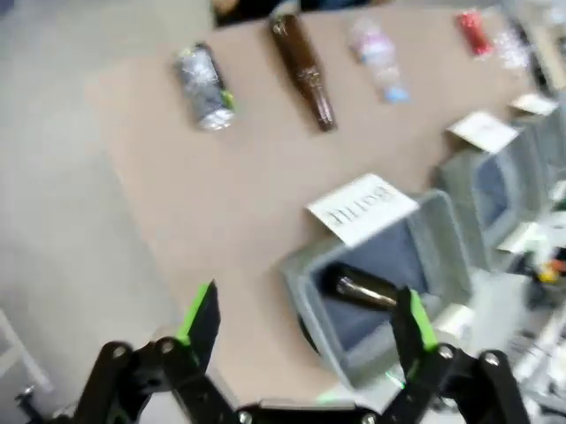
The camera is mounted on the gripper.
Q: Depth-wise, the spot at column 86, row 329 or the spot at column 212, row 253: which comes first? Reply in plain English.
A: The spot at column 212, row 253 is the nearer one.
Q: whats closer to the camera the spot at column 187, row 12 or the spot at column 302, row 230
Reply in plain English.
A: Pretty sure it's the spot at column 302, row 230.
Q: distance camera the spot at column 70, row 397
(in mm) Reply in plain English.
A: I'd estimate 1091 mm.
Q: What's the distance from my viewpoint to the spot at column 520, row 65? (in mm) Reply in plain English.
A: About 750 mm from the camera.
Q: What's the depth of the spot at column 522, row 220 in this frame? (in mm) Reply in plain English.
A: It's roughly 620 mm from the lens.
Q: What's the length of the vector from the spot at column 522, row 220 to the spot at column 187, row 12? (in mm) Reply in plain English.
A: My estimate is 1572 mm.
